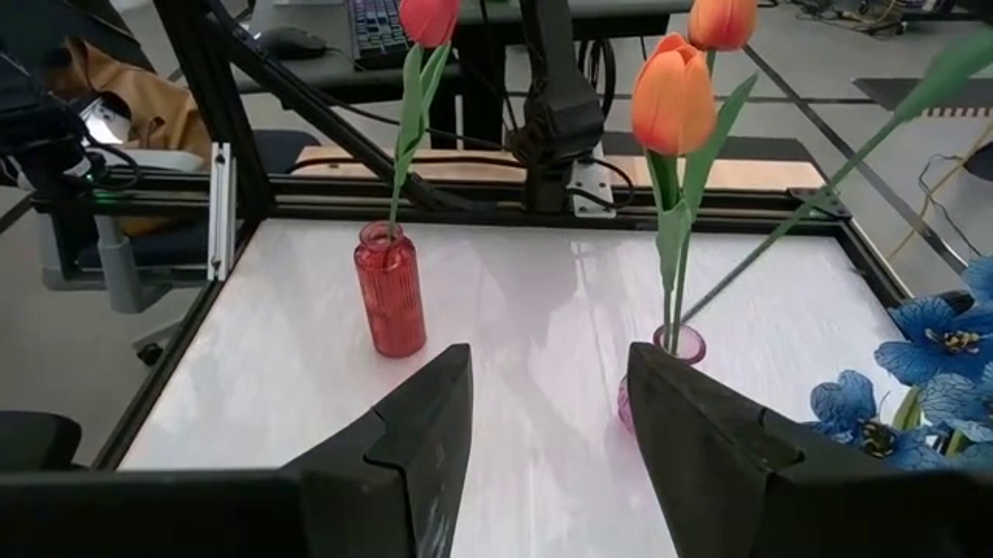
If the rule is 'grab the orange tulip near column 674, row 113 unless it is closer to the camera than the red vase near column 384, row 256', should the orange tulip near column 674, row 113 be grabbed?
Answer:
no
Suppose a toss meant for the orange tulip near column 674, row 113 hit the red vase near column 384, row 256 instead. Did it go wide to the left or right of the target, as seen by the camera?
Answer:
left
Which of the red vase near column 384, row 256 or the orange tulip near column 674, row 113 has the larger y coordinate if y increases downward in the image?
Answer:
the red vase
If the red vase near column 384, row 256 were knocked directly away from the orange tulip near column 674, row 113, would it slide toward the left or right edge of the picture?
Answer:
left
